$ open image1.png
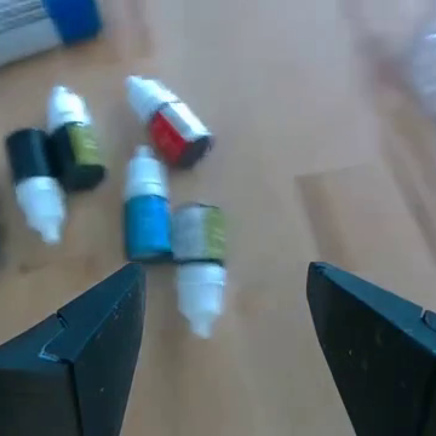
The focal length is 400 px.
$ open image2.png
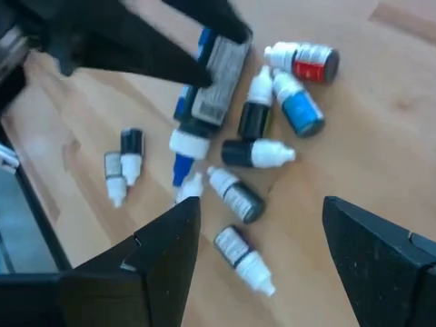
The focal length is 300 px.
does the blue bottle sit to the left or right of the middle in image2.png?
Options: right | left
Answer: right
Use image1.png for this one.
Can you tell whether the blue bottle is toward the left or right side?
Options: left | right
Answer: left
